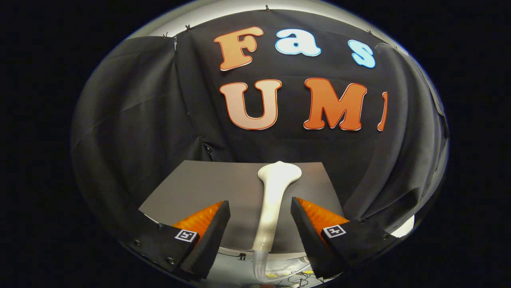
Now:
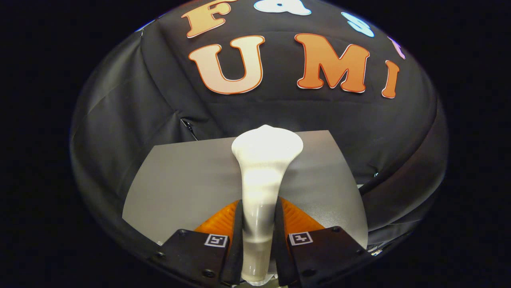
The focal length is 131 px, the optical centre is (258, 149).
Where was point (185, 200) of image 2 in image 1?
[216, 196]
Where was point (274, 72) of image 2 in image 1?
[286, 114]
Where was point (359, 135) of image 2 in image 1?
[355, 168]
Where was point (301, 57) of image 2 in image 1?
[308, 101]
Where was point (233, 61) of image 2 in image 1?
[255, 101]
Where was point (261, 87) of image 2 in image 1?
[275, 126]
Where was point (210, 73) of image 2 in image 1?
[235, 109]
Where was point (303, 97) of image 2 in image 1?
[307, 136]
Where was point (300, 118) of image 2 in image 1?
[304, 153]
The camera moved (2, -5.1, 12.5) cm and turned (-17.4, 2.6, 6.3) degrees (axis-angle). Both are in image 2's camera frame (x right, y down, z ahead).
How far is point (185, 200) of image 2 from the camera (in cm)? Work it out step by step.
Match in image 1: (216, 196)
Lens distortion: too large to triangulate
Depth by eye ≈ 18.4 cm
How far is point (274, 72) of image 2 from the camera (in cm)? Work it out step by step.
Match in image 1: (286, 114)
Lens distortion: too large to triangulate
Depth by eye ≈ 47.1 cm
